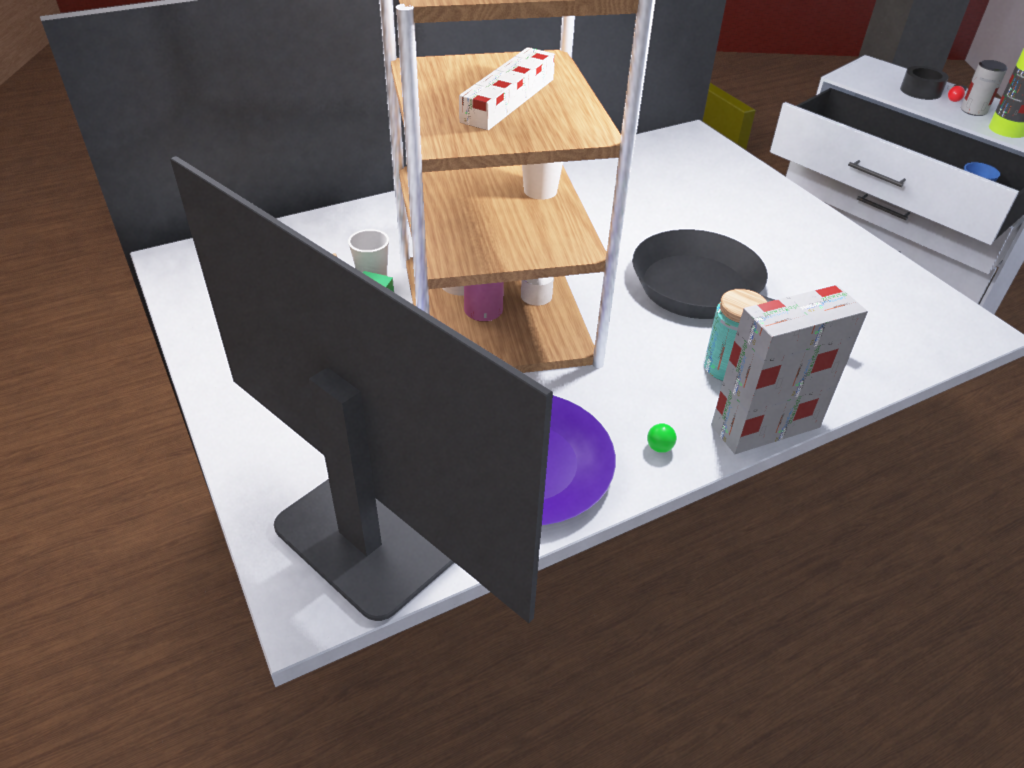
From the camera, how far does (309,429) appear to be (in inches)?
39.85

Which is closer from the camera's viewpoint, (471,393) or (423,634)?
(471,393)

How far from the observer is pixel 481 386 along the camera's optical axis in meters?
0.689

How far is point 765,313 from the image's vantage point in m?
1.063

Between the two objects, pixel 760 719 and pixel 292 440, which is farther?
pixel 760 719

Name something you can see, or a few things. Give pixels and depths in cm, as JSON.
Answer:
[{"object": "pan", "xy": [696, 270], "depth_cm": 150.9}, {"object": "cup", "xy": [374, 257], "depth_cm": 138.6}]

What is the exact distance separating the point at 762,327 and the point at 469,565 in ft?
1.579

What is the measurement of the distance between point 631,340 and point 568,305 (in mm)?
126

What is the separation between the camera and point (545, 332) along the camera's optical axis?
1.345 metres

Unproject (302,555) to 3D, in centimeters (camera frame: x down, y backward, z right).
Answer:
(21.6, -102.3, -26.3)

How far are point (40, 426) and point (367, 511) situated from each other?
169.3 cm

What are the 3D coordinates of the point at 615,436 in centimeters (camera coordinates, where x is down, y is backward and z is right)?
(7.7, -120.0, 15.3)

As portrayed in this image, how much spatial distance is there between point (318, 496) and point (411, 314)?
0.470 meters

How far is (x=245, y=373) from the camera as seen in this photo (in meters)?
1.068

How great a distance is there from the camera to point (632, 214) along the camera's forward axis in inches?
65.13

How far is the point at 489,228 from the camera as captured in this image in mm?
1236

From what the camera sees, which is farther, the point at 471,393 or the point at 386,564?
the point at 386,564

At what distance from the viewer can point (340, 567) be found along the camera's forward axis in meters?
1.011
